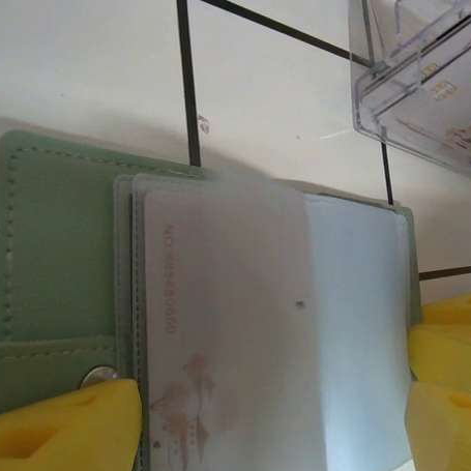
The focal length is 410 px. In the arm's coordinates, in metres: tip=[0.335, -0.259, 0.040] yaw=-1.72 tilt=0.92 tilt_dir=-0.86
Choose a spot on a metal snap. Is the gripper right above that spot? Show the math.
Metal snap: at (97, 378)
Spot straight below the gripper: (225, 389)
Gap right in the image ≈ -0.031 m
Gap up in the image ≈ 0.004 m
Image right, in the arm's axes = (cos(yaw), sin(yaw)) = (cos(-1.72), sin(-1.72)) = (-0.149, -0.989)
Image up, in the arm's axes = (-sin(yaw), cos(yaw)) = (0.989, -0.149)
Move = gap right * image right + gap up * image up = -0.031 * (-0.149, -0.989) + 0.004 * (0.989, -0.149) = (0.009, 0.030) m
Target = tip + move = (0.335, -0.259) + (0.009, 0.030) = (0.344, -0.229) m
Distance to move = sqrt(0.009^2 + 0.030^2) = 0.031 m
Lined up (within 0.02 m)? 0.031 >= 0.02, so no
